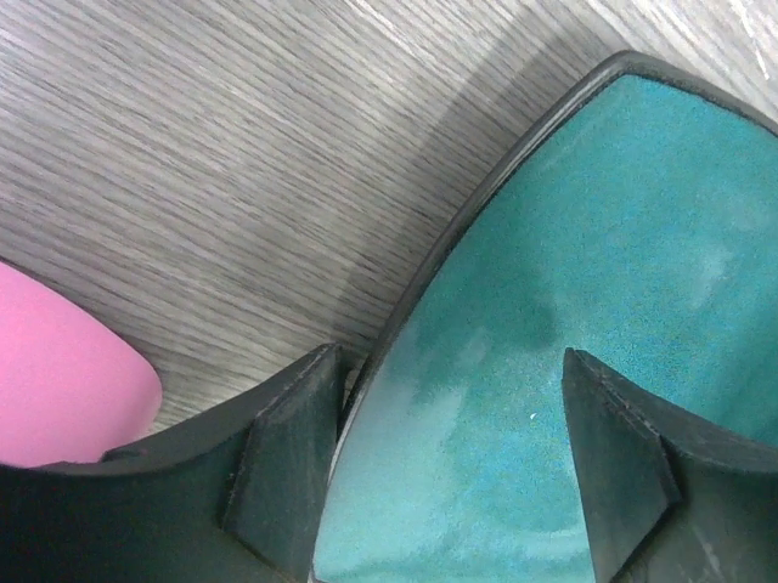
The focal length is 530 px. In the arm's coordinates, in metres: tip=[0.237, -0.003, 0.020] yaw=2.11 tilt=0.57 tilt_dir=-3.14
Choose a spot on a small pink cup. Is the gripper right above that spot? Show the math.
Small pink cup: at (51, 385)
Spot straight below the gripper: (450, 357)
Gap right in the image ≈ -0.100 m
Gap up in the image ≈ 0.003 m
Image right, in the arm's axes = (cos(yaw), sin(yaw)) = (cos(2.11), sin(2.11)) = (-0.513, 0.858)
Image up, in the arm's axes = (-sin(yaw), cos(yaw)) = (-0.858, -0.513)
Move = gap right × image right + gap up × image up = -0.100 × (-0.513, 0.858) + 0.003 × (-0.858, -0.513) = (0.049, -0.087) m
Goal = tip + move = (0.237, -0.003) + (0.049, -0.087) = (0.286, -0.090) m
Distance to move = √(0.049² + (-0.087)²) = 0.100 m
Lined up (within 0.02 m)? 0.100 ≥ 0.02, so no
